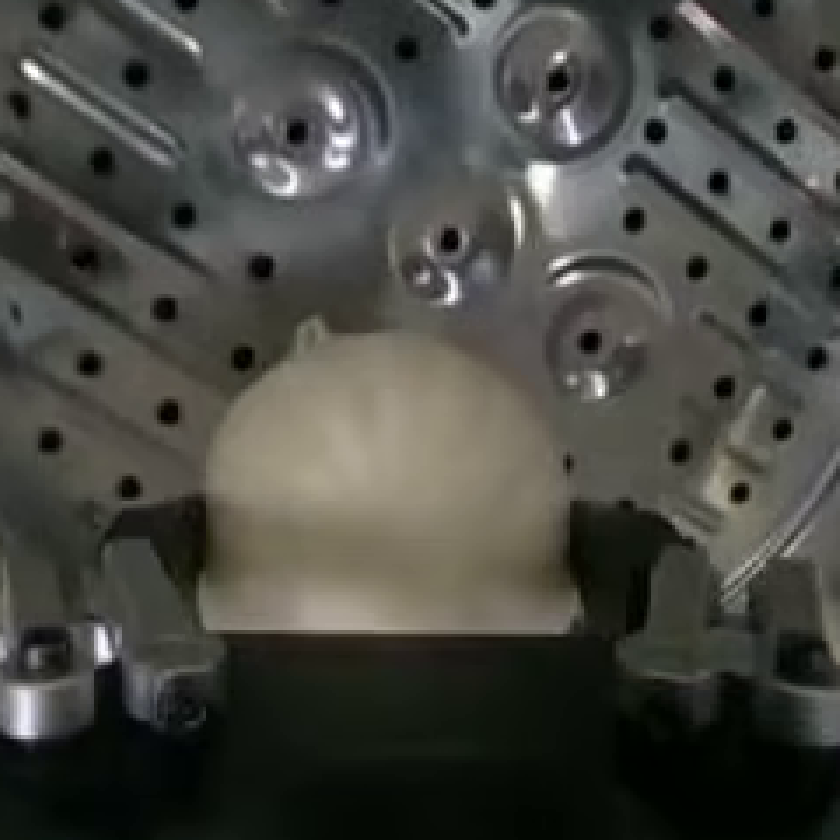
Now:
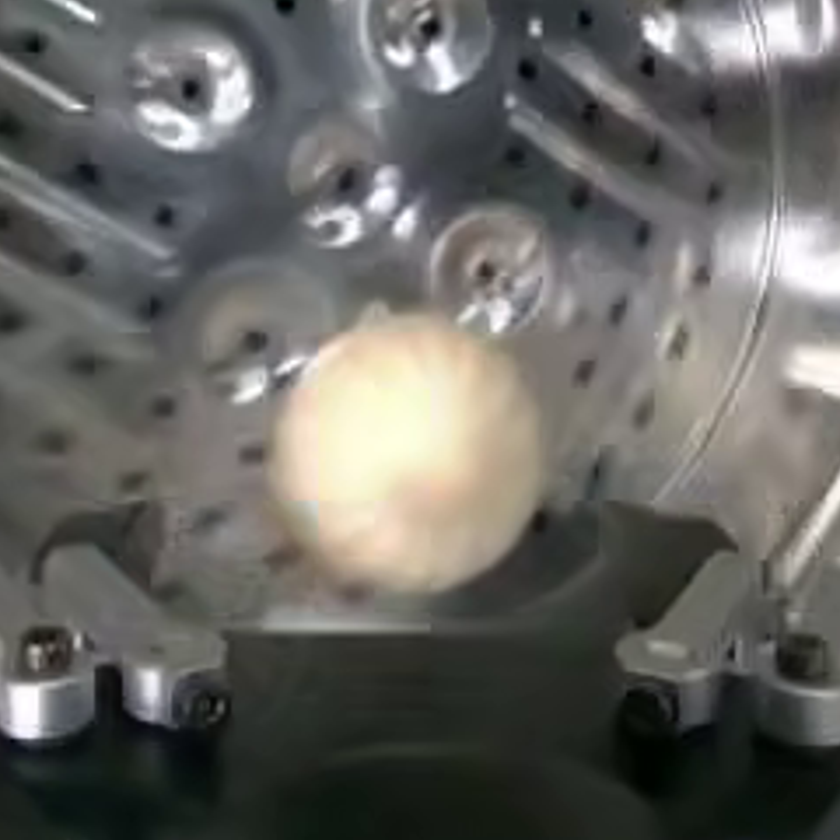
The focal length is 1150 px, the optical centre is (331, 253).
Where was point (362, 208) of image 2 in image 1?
[468, 266]
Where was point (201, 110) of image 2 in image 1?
[307, 157]
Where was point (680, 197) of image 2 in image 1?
[804, 277]
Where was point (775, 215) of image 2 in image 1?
out of view
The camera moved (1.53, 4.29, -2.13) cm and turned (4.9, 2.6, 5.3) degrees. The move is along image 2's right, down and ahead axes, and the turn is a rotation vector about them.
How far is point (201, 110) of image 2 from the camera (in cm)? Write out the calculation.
In image 1: (307, 157)
Lens distortion: small
Corrected for the turn = (307, 157) rotated by (-4.9, -2.6, -5.3) degrees = (251, 260)
Shift in y = 260 - 110 = 150 px
Pixels from centre = 260 - 253 = 7 px
Depth = (focal length · move down - pixels from centre · move ahead) / shift = (1150 · 4.29 - 7 · (-2.13)) / 150 = (4933.5 - (-14.91)) / 150 = 4948.41 / 150 = 33.0 cm
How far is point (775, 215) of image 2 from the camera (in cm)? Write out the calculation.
In image 1: out of view, so can't triangulate
Depth by eye ≈ 35.6 cm
